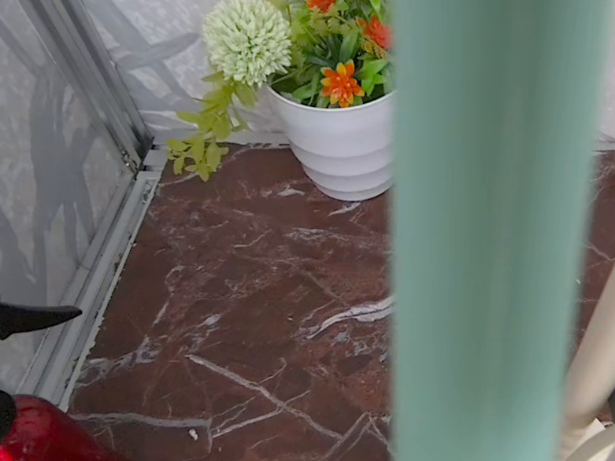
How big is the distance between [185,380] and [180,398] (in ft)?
0.044

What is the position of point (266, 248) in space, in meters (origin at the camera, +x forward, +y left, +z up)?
(0.504, 0.031, -0.017)

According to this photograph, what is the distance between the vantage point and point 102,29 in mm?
576

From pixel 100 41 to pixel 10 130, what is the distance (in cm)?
11.4

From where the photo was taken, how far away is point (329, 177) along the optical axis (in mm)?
492

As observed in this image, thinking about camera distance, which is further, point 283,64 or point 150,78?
point 150,78

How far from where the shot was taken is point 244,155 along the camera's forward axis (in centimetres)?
58.4

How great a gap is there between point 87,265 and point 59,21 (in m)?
0.201

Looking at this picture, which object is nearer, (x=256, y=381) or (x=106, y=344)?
(x=256, y=381)

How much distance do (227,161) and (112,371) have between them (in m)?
0.218

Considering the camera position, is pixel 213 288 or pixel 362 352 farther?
pixel 213 288

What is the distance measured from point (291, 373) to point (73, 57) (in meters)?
0.342

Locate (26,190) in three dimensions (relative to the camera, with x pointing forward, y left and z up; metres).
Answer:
(0.543, 0.226, 0.028)

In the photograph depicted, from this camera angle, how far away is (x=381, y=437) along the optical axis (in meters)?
0.376

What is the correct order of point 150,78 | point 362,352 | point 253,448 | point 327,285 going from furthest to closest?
point 150,78
point 327,285
point 362,352
point 253,448

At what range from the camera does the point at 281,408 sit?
1.336 feet

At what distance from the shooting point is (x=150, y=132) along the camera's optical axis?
2.142 ft

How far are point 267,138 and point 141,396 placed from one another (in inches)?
10.39

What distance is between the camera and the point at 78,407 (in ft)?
1.456

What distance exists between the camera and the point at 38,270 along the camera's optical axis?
0.551m

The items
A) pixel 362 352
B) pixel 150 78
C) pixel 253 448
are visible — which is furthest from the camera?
pixel 150 78

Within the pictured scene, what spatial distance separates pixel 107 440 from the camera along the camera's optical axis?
42.2cm

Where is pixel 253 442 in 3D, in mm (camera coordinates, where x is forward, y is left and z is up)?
(396, 35, -143)
